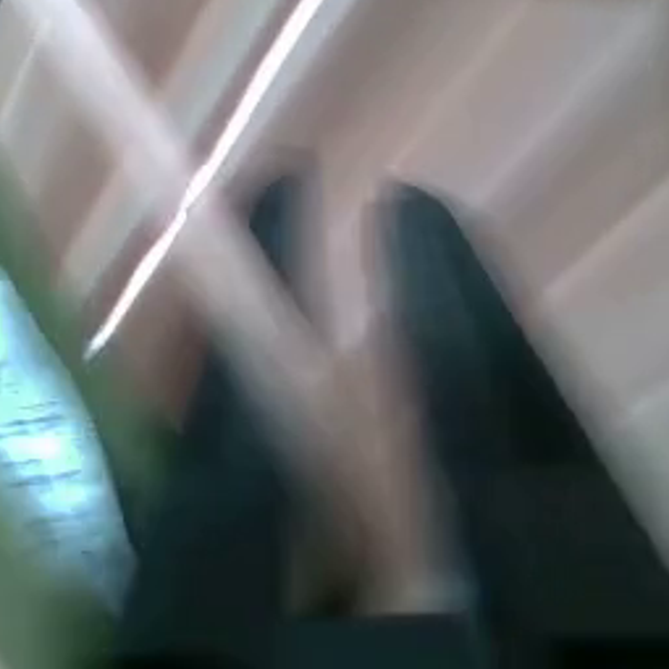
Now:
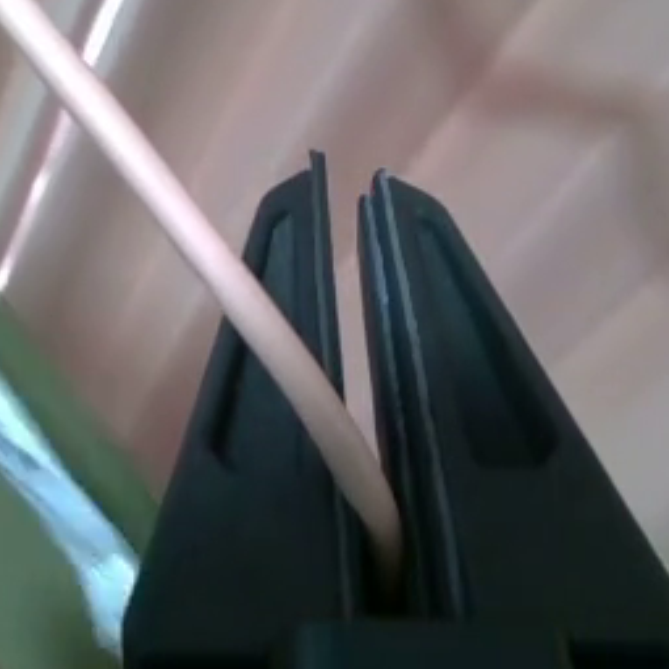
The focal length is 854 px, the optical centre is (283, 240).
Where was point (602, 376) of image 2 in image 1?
out of view
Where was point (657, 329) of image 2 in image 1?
out of view
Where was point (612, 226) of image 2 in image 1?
out of view
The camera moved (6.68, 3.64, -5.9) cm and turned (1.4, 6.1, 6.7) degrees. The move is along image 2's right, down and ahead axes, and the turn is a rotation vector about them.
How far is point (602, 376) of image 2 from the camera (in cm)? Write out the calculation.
Same point in image 1: out of view, so can't triangulate
Depth: about 65.0 cm
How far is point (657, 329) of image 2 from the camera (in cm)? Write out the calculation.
Same point in image 1: out of view, so can't triangulate
Depth: about 60.9 cm
